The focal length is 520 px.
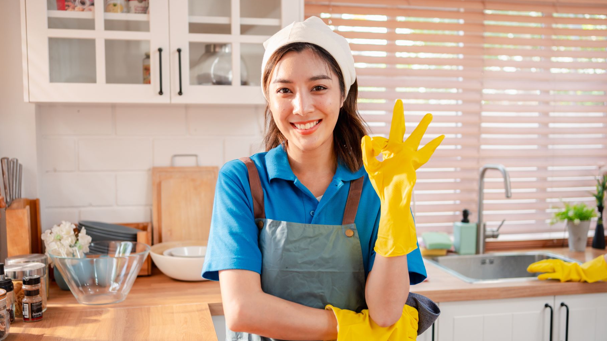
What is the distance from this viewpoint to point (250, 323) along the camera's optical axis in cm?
113

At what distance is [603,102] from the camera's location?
270cm

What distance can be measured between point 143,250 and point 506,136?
1868 millimetres

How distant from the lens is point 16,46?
6.68 feet

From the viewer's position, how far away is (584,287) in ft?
6.51

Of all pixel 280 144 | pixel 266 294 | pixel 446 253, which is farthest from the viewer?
pixel 446 253

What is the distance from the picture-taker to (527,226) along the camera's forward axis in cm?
266

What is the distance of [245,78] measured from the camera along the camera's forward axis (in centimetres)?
202

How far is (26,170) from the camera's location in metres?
2.06

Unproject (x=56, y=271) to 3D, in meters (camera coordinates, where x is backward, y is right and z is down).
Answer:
(-1.88, -0.89, 0.36)

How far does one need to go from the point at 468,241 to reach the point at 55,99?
187 centimetres

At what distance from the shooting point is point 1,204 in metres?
1.83

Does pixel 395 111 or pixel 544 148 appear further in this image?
pixel 544 148

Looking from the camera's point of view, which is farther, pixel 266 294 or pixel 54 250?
pixel 54 250

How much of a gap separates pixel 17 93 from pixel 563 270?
2255 millimetres

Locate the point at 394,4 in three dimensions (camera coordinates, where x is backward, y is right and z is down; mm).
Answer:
(-2450, 433, -790)

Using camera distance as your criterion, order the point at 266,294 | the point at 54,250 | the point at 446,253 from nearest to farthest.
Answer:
the point at 266,294 < the point at 54,250 < the point at 446,253

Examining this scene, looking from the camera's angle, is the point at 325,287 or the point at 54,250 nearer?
the point at 325,287

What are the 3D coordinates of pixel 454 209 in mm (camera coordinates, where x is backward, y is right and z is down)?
(-2574, 759, 194)

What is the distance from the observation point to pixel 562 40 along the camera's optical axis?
261cm

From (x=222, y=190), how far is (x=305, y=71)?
1.14ft

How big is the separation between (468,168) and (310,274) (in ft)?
5.20

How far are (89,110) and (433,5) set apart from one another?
1.65m
